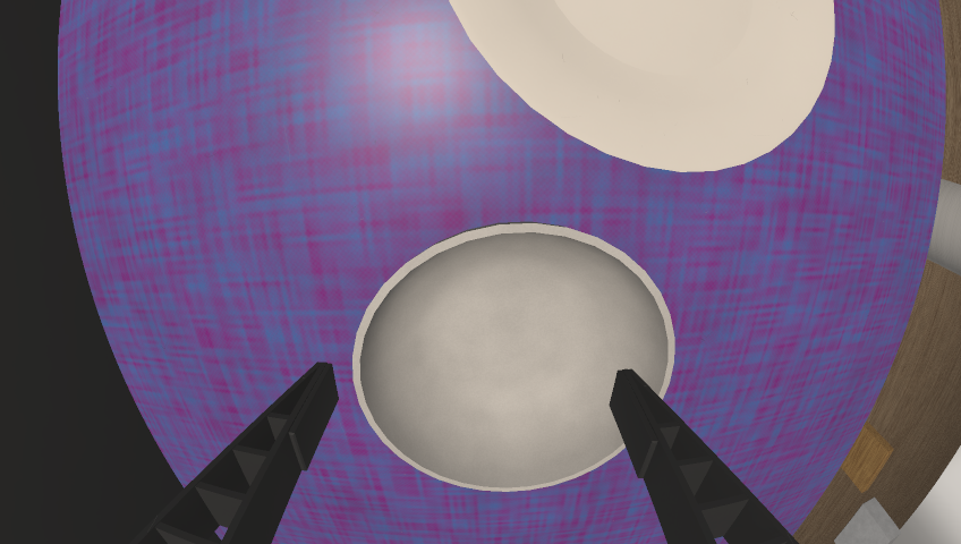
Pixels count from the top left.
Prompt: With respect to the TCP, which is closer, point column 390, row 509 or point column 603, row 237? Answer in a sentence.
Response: That's point column 603, row 237.

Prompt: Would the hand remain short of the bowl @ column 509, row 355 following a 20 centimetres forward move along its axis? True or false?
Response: false

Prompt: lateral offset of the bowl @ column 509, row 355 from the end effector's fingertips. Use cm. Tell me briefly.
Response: Looks like 1.5 centimetres to the right.

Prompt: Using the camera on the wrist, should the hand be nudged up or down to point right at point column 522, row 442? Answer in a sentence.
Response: Camera frame says down.

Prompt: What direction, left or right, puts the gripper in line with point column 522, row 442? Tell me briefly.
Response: Right, no doubt.

